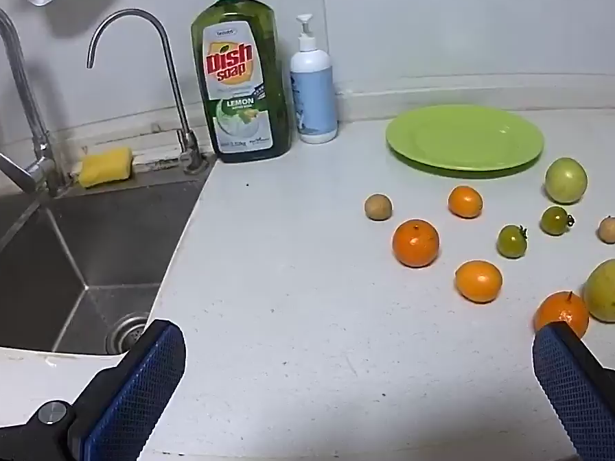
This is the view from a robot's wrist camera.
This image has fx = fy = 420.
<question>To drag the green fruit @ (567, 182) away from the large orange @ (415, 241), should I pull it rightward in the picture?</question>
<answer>yes</answer>
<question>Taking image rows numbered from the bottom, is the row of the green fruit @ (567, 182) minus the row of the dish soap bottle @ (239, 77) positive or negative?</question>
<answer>negative</answer>
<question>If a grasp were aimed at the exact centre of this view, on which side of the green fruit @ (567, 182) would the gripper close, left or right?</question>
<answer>left</answer>
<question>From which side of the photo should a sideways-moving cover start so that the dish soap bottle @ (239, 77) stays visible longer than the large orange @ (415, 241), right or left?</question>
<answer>right</answer>
